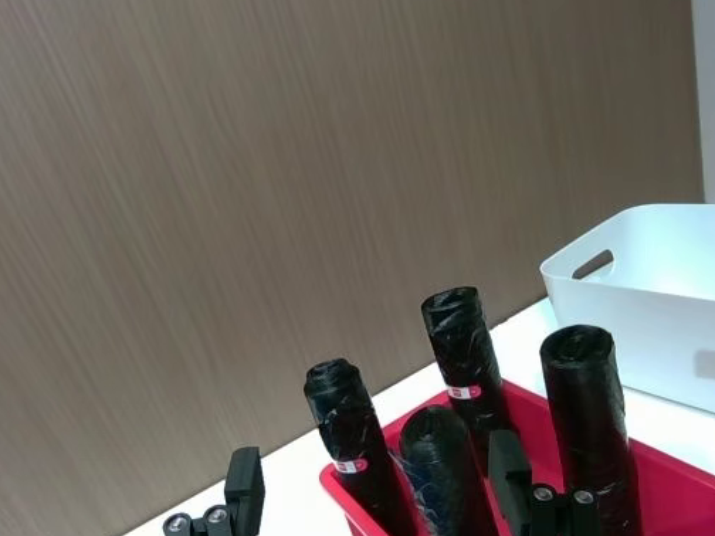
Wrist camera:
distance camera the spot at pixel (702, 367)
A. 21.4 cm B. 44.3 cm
B
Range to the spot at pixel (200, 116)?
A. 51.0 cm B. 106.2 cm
A
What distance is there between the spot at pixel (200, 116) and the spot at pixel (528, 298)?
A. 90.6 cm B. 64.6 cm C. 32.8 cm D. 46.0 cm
D
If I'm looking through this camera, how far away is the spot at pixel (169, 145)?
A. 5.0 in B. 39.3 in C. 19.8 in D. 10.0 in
C
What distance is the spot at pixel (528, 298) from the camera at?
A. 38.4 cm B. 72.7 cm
B
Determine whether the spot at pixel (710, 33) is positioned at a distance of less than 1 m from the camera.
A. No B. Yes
B
